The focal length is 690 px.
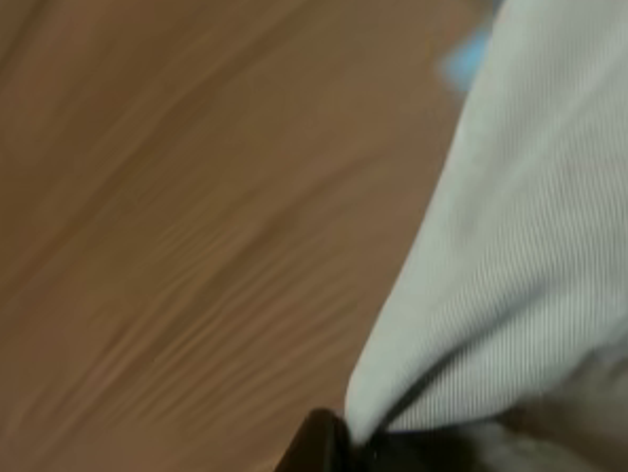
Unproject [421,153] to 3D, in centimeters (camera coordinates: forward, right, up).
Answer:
(32.2, 5.2, 3.9)

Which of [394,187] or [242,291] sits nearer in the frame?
[394,187]

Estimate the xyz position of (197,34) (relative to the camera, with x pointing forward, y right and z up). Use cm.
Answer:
(41.4, -7.0, 12.2)

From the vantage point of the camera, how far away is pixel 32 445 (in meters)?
0.551

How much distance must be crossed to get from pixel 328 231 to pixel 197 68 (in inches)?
5.42

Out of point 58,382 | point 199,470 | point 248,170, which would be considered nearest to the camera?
point 248,170

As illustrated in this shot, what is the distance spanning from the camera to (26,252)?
1.787 ft

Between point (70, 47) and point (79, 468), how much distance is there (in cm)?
30.4

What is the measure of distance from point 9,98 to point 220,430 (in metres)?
0.321

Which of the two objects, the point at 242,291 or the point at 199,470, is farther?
the point at 199,470

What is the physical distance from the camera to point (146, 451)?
1.519 feet

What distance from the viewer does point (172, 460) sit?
0.448 metres

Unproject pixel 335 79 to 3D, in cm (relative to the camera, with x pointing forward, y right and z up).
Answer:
(35.1, 1.1, 8.1)

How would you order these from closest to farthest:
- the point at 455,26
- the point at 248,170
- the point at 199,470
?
the point at 455,26 < the point at 248,170 < the point at 199,470

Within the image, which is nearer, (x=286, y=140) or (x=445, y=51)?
(x=445, y=51)

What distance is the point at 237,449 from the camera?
41.0 centimetres

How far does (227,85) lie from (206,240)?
0.093m

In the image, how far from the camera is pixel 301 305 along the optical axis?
37.4 centimetres

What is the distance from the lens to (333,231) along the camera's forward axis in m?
0.358

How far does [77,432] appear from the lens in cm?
51.3

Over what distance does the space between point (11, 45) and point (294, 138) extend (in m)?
0.307

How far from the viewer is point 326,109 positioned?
0.356 metres

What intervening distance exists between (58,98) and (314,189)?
0.249 m
